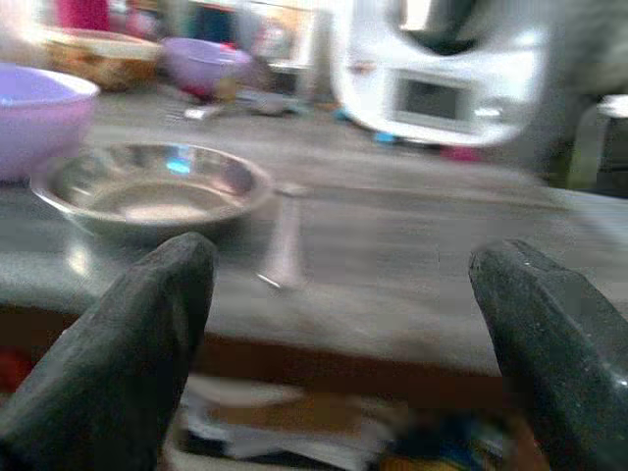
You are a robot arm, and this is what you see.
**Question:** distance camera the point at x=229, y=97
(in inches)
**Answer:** 24 in.

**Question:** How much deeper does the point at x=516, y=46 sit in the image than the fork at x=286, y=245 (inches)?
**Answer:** 12 in.

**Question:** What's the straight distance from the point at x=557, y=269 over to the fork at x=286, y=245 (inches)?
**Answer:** 8 in.

